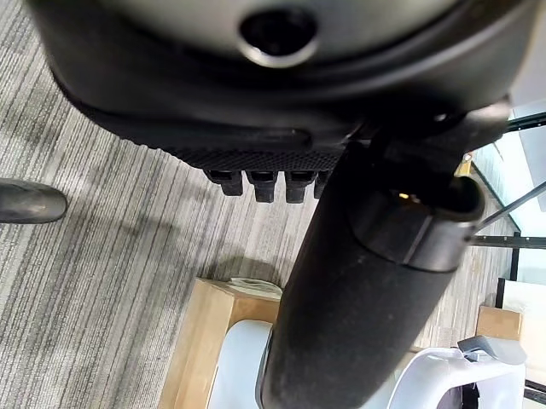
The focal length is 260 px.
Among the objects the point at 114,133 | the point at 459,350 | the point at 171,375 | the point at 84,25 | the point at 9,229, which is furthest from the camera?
the point at 171,375

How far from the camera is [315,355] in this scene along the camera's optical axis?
9.4 cm

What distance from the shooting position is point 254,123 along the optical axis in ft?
0.204

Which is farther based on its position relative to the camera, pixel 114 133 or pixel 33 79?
pixel 33 79

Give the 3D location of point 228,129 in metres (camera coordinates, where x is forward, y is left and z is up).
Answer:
(0.064, 0.014, 0.021)

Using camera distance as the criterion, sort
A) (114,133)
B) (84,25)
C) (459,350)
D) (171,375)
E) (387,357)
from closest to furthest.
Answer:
(84,25)
(114,133)
(387,357)
(459,350)
(171,375)

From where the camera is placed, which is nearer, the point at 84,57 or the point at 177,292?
the point at 84,57

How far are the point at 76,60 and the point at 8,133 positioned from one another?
0.532 meters

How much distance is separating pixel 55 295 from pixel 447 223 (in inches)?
22.87

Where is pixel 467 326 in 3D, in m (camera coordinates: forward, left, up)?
(1.616, -1.141, -0.697)

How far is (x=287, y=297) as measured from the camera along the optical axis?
104mm

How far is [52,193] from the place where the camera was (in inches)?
16.42

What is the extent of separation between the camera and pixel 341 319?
0.085 m

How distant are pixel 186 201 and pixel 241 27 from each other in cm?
55.2

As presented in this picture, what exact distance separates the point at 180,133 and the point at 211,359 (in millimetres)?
503

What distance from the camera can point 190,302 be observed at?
0.555m

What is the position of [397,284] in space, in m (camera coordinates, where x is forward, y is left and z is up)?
(0.075, -0.033, -0.020)

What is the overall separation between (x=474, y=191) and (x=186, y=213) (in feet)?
1.811

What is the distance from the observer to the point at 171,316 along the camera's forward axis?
54.2 centimetres

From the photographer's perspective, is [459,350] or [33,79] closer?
[459,350]

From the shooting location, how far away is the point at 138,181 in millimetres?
499

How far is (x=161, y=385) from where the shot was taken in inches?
21.10

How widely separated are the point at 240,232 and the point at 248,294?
18.7 centimetres
